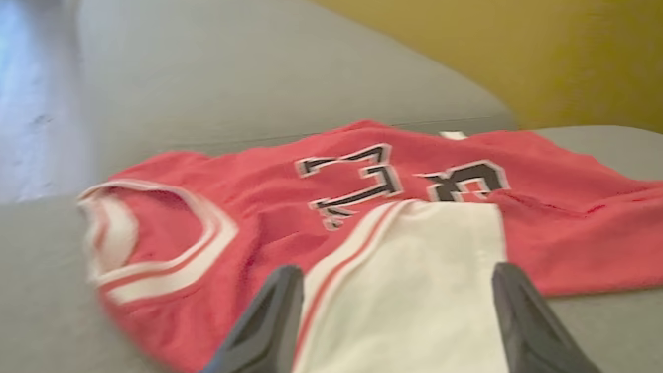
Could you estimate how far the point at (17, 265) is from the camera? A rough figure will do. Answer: 27 cm
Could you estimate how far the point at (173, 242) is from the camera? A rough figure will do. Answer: 28 cm
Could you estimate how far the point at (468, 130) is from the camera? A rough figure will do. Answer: 68 cm
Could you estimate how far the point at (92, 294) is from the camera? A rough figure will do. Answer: 25 cm
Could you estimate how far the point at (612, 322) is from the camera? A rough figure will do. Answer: 24 cm
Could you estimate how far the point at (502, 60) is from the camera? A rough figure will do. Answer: 80 cm
